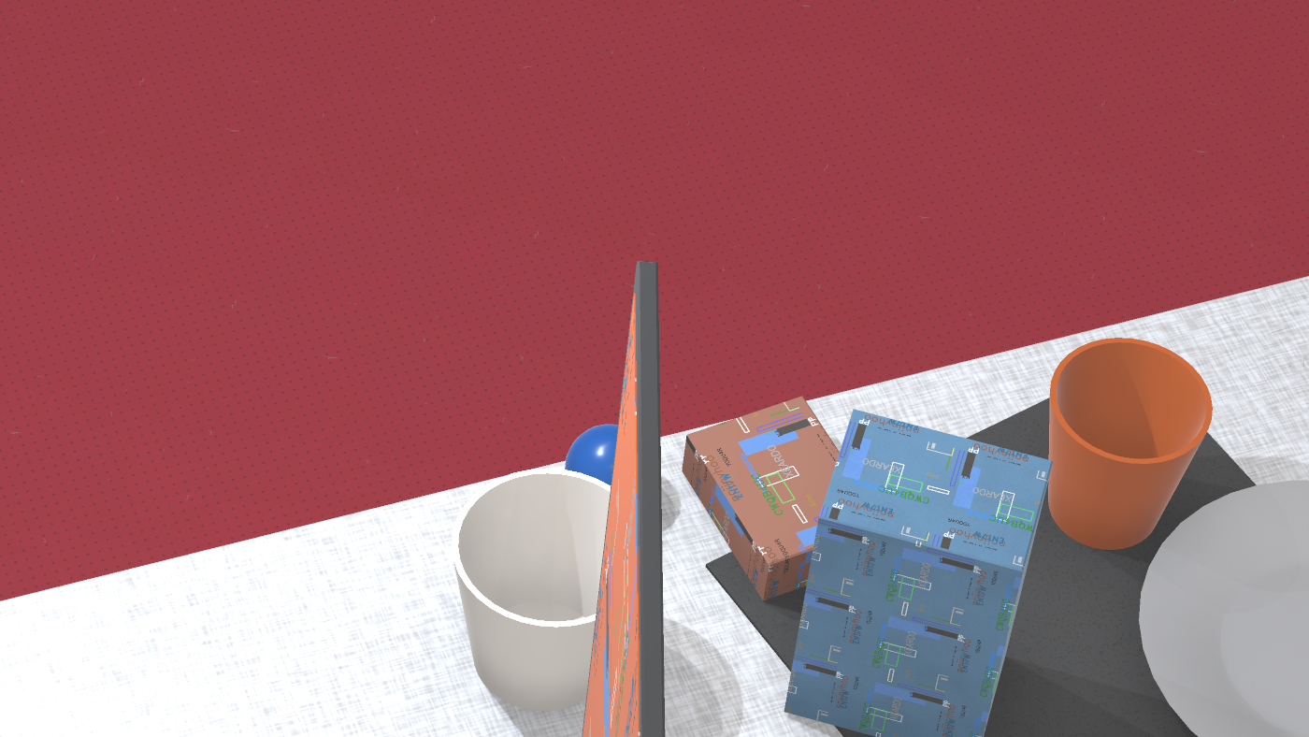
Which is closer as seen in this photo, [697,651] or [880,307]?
[697,651]

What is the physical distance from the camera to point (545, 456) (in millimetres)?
3005

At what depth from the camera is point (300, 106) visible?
3.212m

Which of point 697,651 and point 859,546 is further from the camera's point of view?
point 697,651

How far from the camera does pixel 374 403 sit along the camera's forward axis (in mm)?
3025

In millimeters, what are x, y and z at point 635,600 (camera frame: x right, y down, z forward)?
(-7, 82, 1463)

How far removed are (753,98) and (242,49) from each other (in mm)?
404

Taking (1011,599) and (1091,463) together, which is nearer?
(1011,599)

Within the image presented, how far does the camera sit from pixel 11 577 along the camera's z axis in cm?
289.6

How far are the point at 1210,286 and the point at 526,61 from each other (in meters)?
0.566

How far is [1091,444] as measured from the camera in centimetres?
200.8

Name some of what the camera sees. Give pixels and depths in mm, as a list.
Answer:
- box [914, 581]: 1813 mm

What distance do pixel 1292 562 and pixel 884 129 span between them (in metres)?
1.298

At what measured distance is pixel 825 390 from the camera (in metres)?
3.068

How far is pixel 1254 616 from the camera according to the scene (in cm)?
196.3

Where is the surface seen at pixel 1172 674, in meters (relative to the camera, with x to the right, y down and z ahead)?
(0.242, 0.143, 1.923)

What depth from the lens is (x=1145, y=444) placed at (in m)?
2.001

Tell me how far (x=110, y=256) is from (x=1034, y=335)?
0.698 meters
